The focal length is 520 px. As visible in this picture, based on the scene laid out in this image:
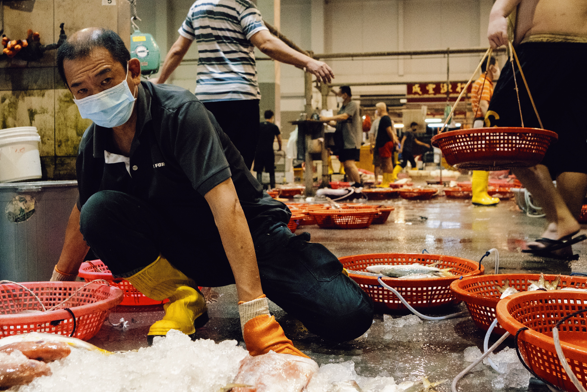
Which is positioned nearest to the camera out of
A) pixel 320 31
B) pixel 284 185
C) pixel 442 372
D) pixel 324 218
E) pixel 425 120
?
pixel 442 372

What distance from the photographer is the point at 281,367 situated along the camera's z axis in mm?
1328

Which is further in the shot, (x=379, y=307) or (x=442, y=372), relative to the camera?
(x=379, y=307)

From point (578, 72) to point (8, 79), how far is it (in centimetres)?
390

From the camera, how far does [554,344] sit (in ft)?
3.83

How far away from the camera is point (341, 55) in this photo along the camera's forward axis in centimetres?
954

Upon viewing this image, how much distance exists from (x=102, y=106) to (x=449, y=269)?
72.0 inches

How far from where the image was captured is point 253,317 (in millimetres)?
1623

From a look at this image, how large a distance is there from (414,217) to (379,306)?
13.2ft

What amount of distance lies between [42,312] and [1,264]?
131 centimetres

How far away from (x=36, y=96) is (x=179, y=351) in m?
3.18

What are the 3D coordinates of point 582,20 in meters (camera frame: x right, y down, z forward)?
(1.64, -1.00, 2.95)

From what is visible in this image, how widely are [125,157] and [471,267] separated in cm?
167

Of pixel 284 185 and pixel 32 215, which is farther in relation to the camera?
pixel 284 185

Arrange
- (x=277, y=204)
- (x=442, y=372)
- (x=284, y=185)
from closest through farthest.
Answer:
(x=442, y=372) → (x=277, y=204) → (x=284, y=185)

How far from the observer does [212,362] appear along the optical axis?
138 cm

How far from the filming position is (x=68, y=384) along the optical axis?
119 centimetres

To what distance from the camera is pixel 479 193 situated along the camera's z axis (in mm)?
7703

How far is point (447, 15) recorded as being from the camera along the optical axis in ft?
63.1

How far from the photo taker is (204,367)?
1.34 metres

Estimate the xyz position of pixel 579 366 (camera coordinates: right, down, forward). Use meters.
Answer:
(0.69, 0.41, 1.29)

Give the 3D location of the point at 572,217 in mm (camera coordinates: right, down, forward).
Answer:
(1646, 123, 3115)

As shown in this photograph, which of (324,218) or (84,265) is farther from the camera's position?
(324,218)
